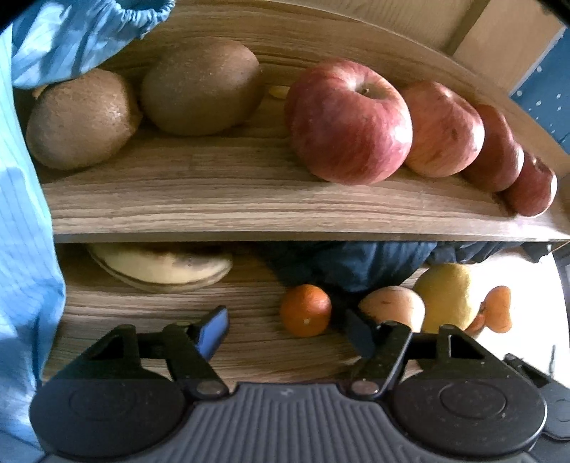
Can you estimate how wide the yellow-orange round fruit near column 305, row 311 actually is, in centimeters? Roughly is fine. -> approx. 3 centimeters
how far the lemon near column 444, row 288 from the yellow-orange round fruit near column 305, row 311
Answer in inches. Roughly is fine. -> approx. 4 inches
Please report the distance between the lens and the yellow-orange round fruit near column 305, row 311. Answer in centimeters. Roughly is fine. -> approx. 15 centimeters
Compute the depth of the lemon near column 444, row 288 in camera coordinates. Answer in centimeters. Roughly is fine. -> approx. 16 centimeters
